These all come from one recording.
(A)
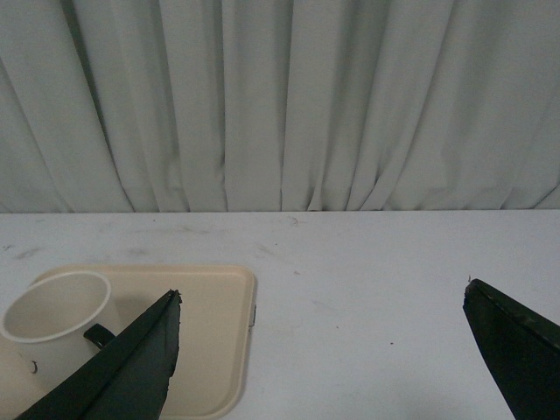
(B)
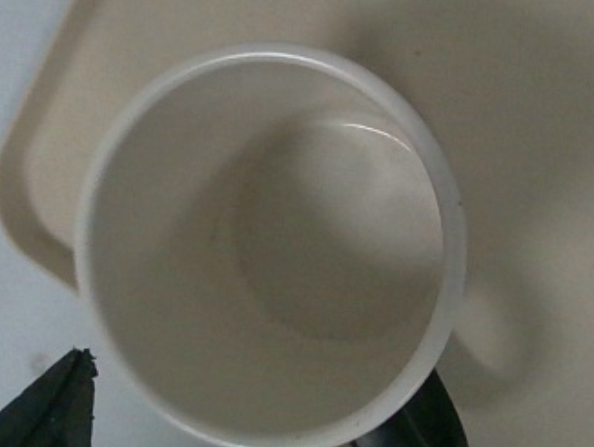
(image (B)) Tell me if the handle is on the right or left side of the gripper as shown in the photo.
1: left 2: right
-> 2
